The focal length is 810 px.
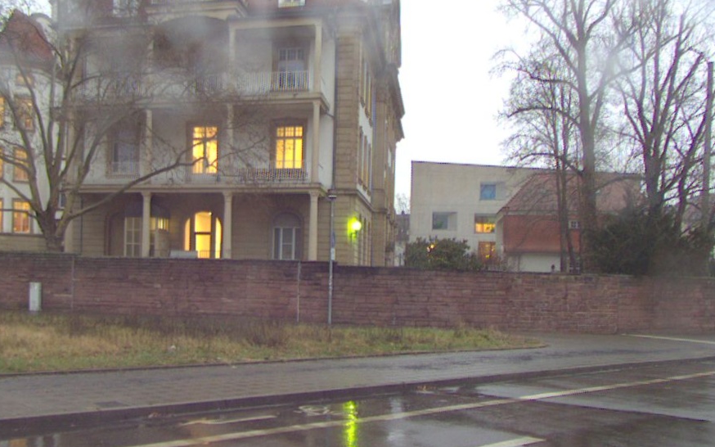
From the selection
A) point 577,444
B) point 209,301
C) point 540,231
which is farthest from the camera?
point 540,231

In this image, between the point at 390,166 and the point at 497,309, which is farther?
the point at 390,166

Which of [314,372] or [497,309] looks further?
[497,309]

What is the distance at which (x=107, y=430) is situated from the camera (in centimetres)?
839

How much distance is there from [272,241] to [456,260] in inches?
585

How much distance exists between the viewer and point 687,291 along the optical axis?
120 feet

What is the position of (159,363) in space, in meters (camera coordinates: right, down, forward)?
(-3.39, 2.29, 13.53)

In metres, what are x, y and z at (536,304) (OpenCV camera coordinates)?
(6.71, 3.03, 32.65)

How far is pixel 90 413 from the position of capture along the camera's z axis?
9173mm

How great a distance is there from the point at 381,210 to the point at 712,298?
21.8 meters

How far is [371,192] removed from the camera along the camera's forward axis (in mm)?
53914

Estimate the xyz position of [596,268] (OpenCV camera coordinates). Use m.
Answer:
(11.35, 2.15, 41.91)

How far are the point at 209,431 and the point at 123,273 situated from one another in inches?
929

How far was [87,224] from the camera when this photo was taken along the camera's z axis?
44.8 metres

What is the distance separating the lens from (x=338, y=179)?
143 ft

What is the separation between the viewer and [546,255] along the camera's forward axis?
7092cm

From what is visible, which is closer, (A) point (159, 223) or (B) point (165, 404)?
(B) point (165, 404)

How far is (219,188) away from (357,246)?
26.5 feet

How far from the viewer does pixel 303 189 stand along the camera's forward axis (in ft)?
142

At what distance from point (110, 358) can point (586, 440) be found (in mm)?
7893

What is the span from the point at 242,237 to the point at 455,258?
15.7 meters

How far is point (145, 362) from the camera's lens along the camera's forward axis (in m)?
13.3

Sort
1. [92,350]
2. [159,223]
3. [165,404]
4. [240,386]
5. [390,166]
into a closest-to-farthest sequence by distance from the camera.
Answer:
[165,404]
[240,386]
[92,350]
[159,223]
[390,166]
